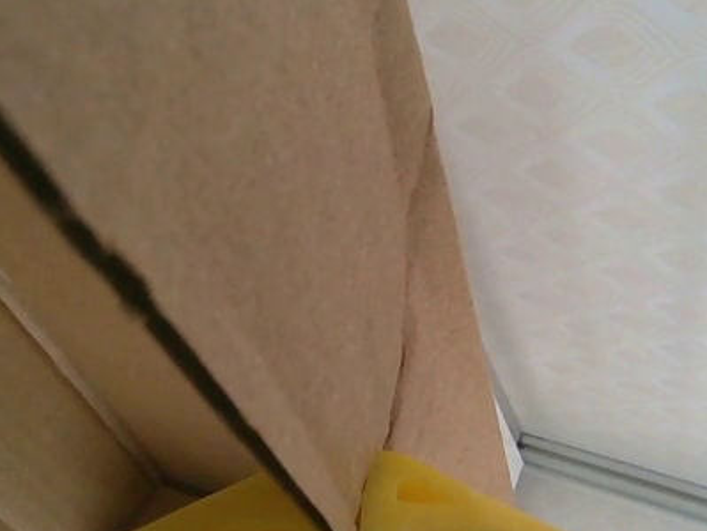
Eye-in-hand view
- Can you tell how much farther the camera is from the spot at pixel 628,308 than from the spot at pixel 697,239?
- 100 mm
- Can you tell how much farther the camera is from the spot at pixel 564,204 than from the spot at pixel 334,446?
- 328 mm
- Can you tell how much farther the camera is from the spot at pixel 574,222 than from the spot at pixel 312,521?
- 349 mm
- How far does the camera sit from the spot at pixel 458,179?
- 434 mm
